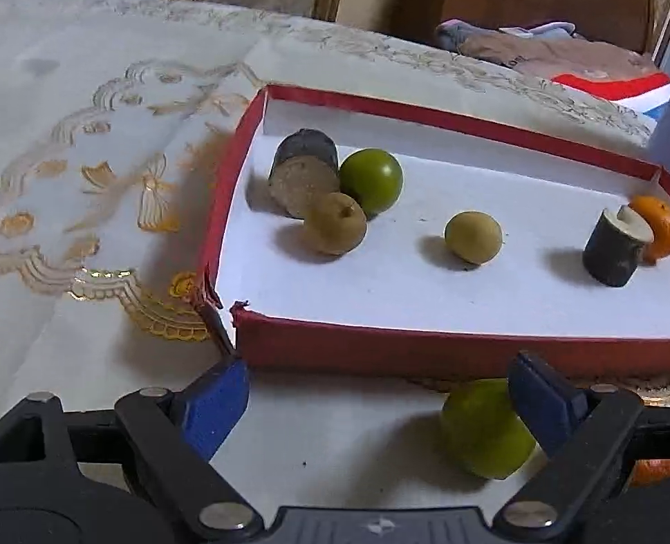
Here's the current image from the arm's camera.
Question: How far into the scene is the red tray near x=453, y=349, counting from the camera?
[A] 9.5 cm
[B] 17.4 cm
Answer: B

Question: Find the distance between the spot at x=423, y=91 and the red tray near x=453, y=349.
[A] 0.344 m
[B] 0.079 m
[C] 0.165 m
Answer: A

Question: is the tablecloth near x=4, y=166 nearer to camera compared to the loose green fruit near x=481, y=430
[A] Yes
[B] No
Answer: B

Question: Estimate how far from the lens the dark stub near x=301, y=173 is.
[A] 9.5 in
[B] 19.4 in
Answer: A

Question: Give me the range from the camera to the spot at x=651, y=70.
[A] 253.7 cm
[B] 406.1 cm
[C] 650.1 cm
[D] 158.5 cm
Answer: D

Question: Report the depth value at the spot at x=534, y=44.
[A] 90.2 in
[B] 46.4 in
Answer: B

